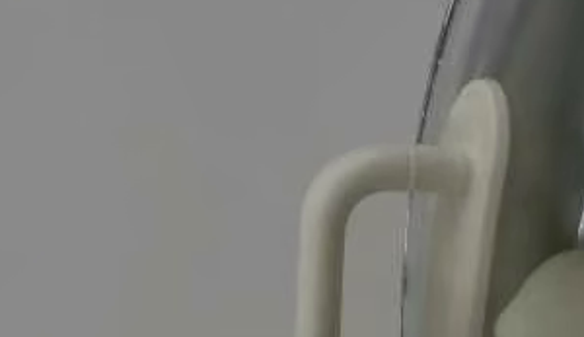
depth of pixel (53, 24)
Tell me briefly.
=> Looks like 0.453 m.
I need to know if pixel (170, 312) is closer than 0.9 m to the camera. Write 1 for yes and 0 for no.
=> 1
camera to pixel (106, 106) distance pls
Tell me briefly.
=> Depth: 0.457 m.
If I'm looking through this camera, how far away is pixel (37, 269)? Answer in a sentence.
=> Its depth is about 0.460 m.
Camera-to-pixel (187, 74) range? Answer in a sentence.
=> It's 0.459 m away.
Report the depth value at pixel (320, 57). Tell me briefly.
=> Roughly 0.464 m.
